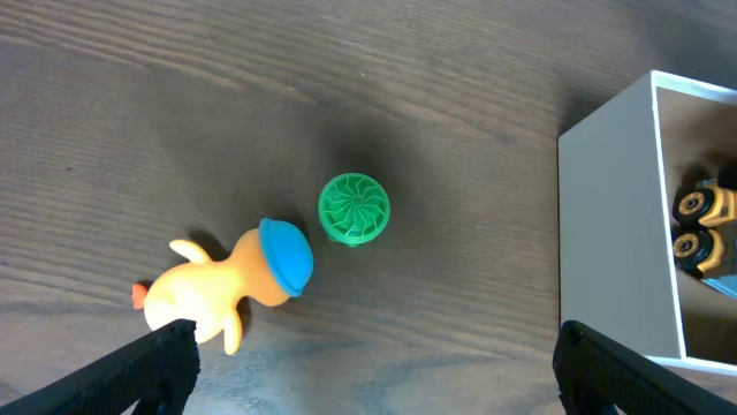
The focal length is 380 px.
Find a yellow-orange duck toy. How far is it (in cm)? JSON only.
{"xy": [196, 293], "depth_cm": 21.6}
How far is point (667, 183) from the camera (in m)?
0.351
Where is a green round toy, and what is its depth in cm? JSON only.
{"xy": [354, 211], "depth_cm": 26.4}
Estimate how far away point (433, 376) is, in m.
0.269
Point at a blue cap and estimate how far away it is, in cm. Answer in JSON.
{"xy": [285, 246], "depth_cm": 23.3}
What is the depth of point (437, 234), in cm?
30.0
